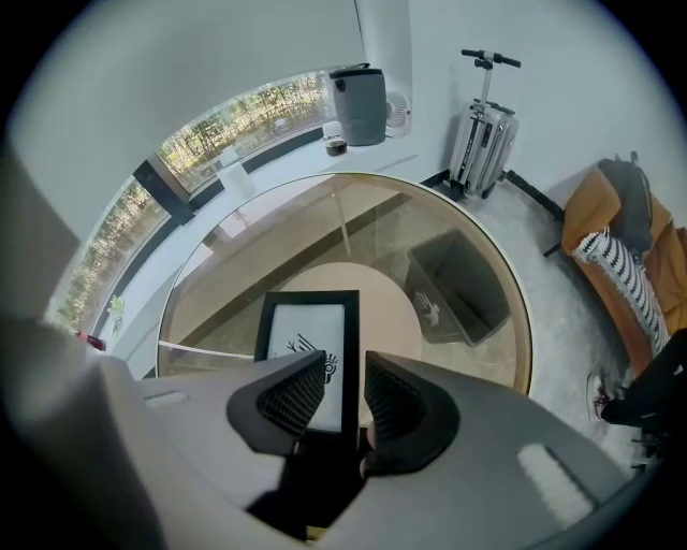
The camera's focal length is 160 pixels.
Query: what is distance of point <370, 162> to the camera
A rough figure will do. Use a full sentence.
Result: Seen from the camera, point <370, 162> lies at a depth of 0.53 m.
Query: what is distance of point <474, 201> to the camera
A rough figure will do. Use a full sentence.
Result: Seen from the camera, point <474, 201> lies at a depth of 0.81 m.
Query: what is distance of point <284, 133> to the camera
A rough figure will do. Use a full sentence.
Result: Seen from the camera, point <284, 133> lies at a depth of 0.58 m.
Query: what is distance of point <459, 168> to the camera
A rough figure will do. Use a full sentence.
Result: Seen from the camera, point <459, 168> lies at a depth of 0.63 m.
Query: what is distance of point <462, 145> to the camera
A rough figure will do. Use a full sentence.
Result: Seen from the camera, point <462, 145> lies at a depth of 0.55 m.
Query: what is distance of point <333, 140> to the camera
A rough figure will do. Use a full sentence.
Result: Seen from the camera, point <333, 140> lies at a depth of 0.44 m.
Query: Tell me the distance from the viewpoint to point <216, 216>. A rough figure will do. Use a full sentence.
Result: The camera sees point <216, 216> at a depth of 0.44 m.
